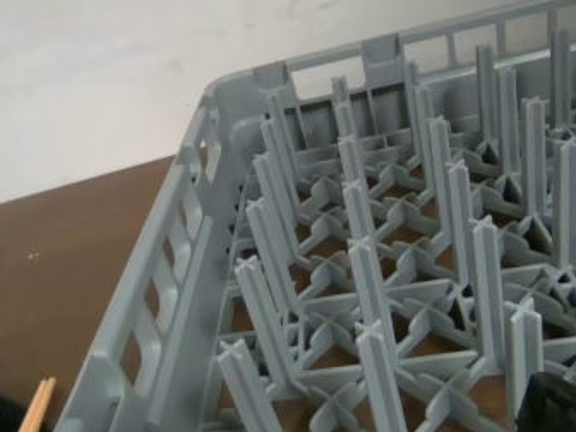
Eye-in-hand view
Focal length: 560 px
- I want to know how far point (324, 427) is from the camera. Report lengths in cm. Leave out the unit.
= 27.4
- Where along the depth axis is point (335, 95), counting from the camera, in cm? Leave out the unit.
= 44.6
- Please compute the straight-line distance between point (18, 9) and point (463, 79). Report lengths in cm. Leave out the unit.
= 43.2
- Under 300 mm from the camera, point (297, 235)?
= no
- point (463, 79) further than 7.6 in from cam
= yes
